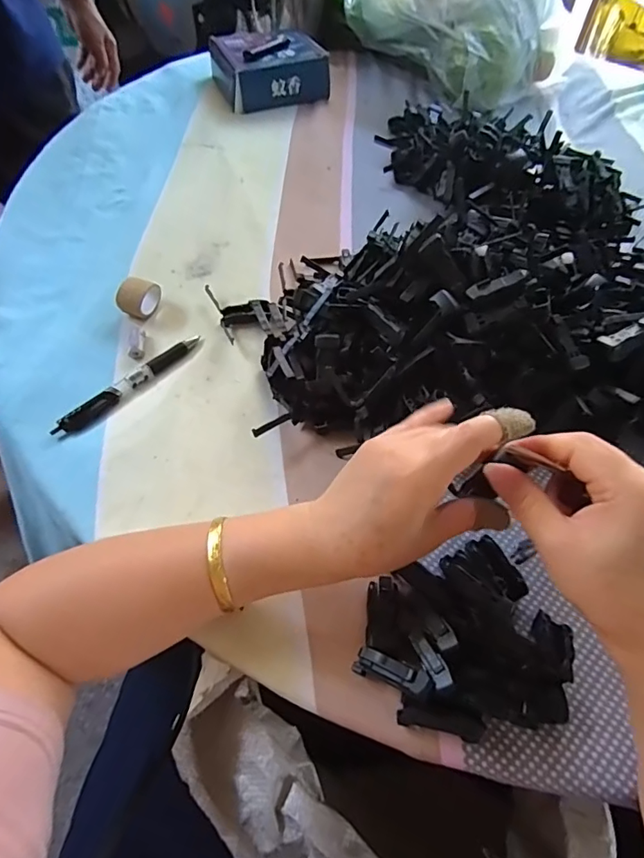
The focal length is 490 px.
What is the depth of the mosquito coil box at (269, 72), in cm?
72.8
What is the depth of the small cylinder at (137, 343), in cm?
44.1
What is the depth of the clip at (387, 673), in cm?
28.8
